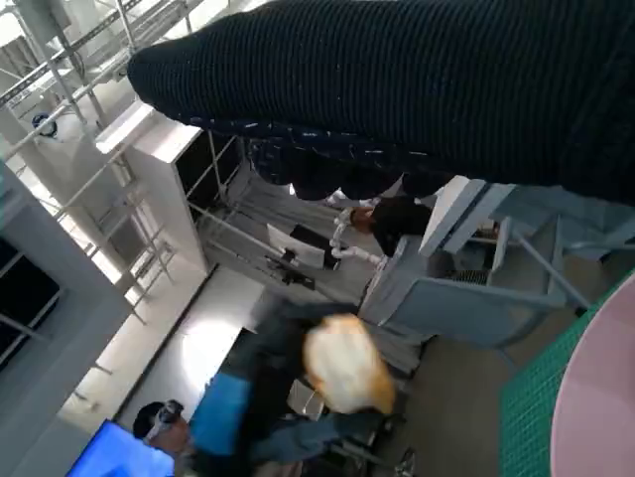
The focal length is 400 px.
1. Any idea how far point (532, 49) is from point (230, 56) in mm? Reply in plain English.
My estimate is 52 mm.
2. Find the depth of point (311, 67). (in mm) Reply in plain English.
The depth is 72 mm.
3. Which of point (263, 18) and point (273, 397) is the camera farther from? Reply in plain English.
Farther: point (273, 397)
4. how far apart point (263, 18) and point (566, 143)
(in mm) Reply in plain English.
Around 58 mm.
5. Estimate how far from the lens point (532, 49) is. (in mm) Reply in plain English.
60 mm.
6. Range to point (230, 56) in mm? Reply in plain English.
Approximately 76 mm.
